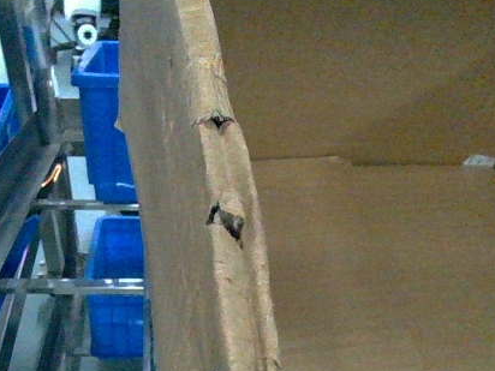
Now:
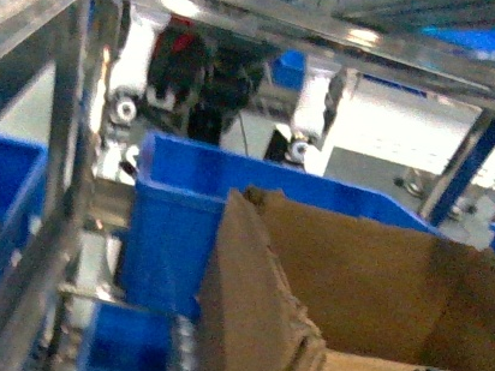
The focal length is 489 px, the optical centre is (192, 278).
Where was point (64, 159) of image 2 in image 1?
[27, 88]
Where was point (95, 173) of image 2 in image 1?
[57, 95]
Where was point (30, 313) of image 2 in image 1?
[13, 225]
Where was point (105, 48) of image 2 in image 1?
out of view
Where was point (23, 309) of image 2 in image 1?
[6, 222]
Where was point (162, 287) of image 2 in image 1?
[128, 178]
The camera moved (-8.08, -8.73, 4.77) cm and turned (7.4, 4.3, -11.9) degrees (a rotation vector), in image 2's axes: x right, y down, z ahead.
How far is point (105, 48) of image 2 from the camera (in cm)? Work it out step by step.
Same point in image 1: out of view, so can't triangulate
Depth ≈ 78.3 cm
